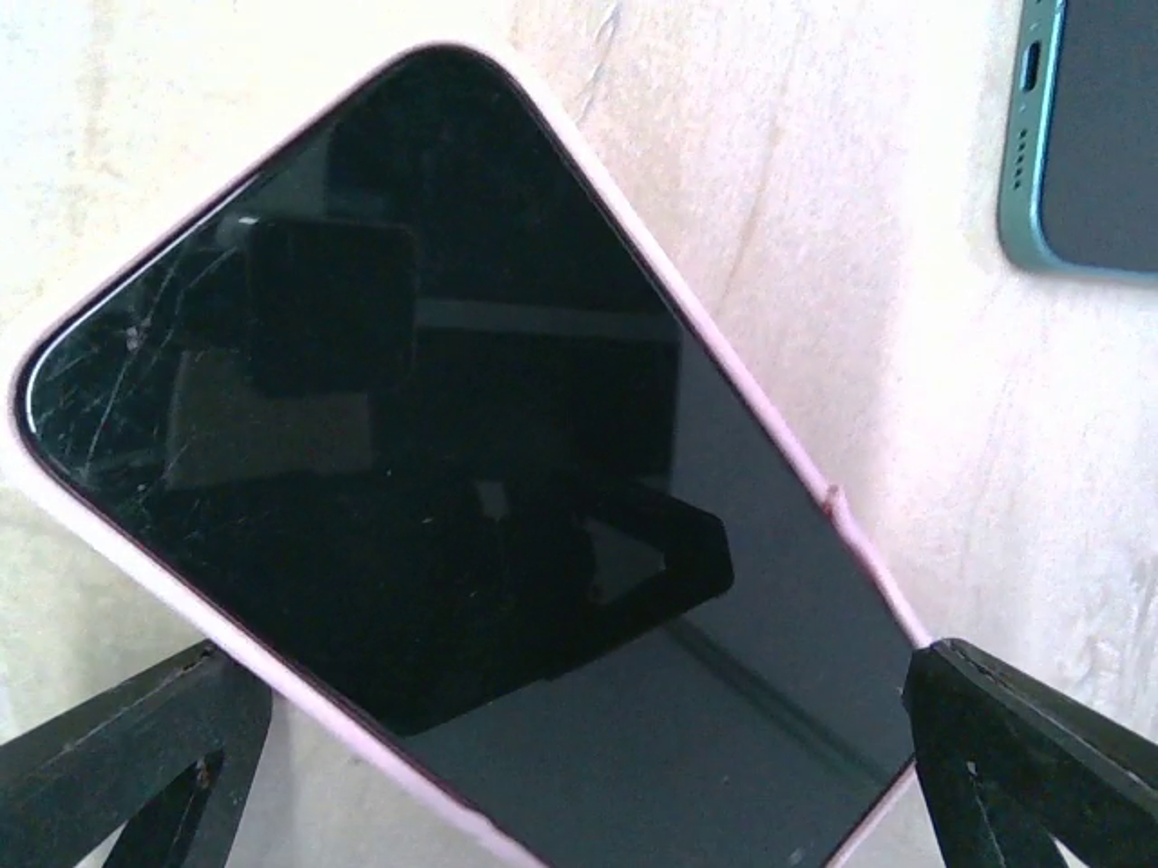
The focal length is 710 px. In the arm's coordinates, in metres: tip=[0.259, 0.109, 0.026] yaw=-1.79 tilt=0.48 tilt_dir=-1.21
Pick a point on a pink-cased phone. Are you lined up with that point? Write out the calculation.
Pink-cased phone: at (29, 478)
Spot straight below the gripper: (568, 657)
Error right in the image: about -0.061 m
Error up in the image: about 0.031 m
Image right, in the arm's axes = (cos(yaw), sin(yaw)) = (cos(-1.79), sin(-1.79)) = (-0.217, -0.976)
Image up, in the arm's axes = (-sin(yaw), cos(yaw)) = (0.976, -0.217)
Move = error right * image right + error up * image up = -0.061 * (-0.217, -0.976) + 0.031 * (0.976, -0.217) = (0.043, 0.053) m
New position = tip + move = (0.259, 0.109) + (0.043, 0.053) = (0.302, 0.162) m
Length of the move = sqrt(0.043^2 + 0.053^2) = 0.068 m
Lined up (within 0.02 m)? 0.068 >= 0.02, so no
